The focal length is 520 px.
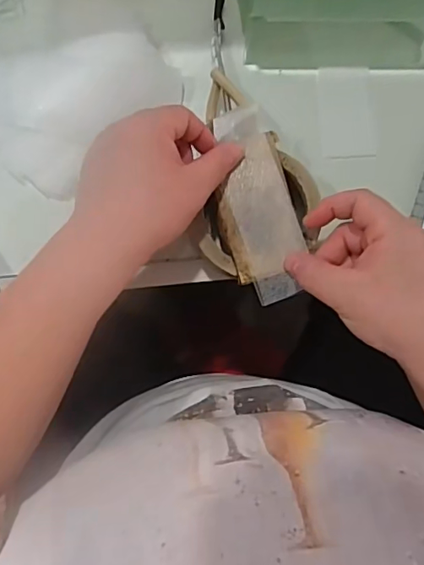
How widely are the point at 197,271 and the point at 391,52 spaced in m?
0.237

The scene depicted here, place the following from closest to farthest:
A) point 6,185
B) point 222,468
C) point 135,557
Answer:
point 135,557
point 222,468
point 6,185

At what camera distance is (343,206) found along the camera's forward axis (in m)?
0.334

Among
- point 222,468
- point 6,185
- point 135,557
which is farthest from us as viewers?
point 6,185

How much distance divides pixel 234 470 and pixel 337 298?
0.392ft

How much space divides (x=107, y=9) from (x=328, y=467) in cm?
36.8

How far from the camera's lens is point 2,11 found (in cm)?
39.8

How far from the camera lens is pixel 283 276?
0.363 meters

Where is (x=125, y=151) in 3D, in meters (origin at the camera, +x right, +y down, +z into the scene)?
(-0.049, -0.075, 0.294)

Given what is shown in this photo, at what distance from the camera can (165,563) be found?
23.4cm

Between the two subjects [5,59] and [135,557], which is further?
[5,59]

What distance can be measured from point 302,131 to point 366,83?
67mm

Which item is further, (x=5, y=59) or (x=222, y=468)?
(x=5, y=59)

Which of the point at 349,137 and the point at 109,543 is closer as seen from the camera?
the point at 109,543

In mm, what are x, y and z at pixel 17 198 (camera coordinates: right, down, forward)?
(-147, -64, 392)

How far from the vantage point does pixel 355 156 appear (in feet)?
1.379

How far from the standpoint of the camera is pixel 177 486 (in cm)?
27.2

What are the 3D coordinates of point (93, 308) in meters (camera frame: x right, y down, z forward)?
(-0.070, 0.015, 0.308)

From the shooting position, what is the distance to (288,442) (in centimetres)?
30.4

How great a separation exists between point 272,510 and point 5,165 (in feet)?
0.991

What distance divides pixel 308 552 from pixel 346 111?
322mm

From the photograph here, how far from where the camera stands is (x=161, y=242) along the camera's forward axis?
0.317m

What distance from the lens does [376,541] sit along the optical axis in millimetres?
248
